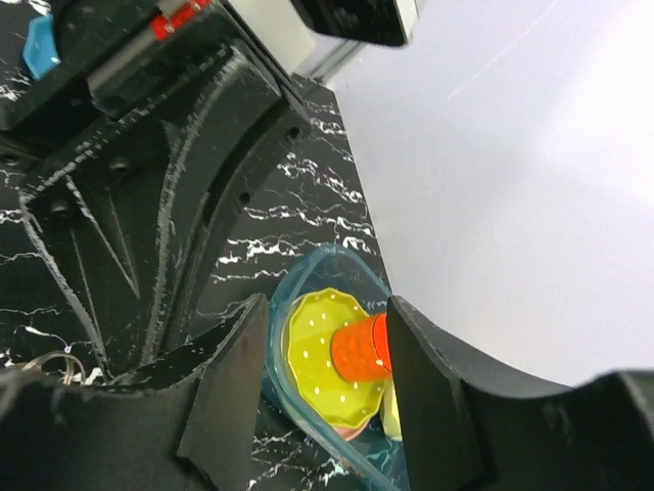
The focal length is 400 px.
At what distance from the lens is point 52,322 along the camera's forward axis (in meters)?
0.364

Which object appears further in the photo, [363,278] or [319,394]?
[363,278]

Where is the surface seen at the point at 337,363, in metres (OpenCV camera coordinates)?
(0.009, 0.159, 0.561)

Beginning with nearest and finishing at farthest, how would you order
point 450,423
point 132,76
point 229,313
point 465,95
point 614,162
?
point 450,423
point 132,76
point 229,313
point 614,162
point 465,95

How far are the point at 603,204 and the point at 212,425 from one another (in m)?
0.628

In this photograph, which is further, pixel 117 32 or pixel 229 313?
pixel 229 313

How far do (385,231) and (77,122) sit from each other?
69.6cm

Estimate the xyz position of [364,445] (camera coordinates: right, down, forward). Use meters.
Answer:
(0.049, 0.286, 0.583)

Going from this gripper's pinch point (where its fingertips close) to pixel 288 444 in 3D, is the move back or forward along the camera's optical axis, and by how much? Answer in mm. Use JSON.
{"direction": "forward", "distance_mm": 345}

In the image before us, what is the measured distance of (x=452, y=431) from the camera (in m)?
0.066

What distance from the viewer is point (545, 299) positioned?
0.598 meters

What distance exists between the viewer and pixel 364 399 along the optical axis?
0.578 meters

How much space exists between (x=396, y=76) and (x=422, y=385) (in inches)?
31.73

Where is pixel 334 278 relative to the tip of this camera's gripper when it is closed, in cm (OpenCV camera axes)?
(0.7, 2.4, 45.4)

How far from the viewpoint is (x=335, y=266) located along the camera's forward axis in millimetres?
586

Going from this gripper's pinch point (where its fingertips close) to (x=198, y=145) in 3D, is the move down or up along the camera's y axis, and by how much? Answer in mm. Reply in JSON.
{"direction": "up", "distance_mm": 52}

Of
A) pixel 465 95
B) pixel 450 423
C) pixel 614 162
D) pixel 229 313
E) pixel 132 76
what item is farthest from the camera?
pixel 465 95

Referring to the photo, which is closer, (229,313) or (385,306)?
(229,313)

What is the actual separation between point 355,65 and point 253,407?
0.878m

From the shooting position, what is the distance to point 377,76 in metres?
0.825

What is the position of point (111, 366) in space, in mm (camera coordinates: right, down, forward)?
(-76, 41, 138)

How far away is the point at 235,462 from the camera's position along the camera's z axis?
0.093 metres

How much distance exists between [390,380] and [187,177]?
1.742 feet

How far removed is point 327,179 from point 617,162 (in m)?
0.457

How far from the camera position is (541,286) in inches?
23.73

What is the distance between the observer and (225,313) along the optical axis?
499 millimetres

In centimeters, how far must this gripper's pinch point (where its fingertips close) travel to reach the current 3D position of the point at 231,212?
5.0
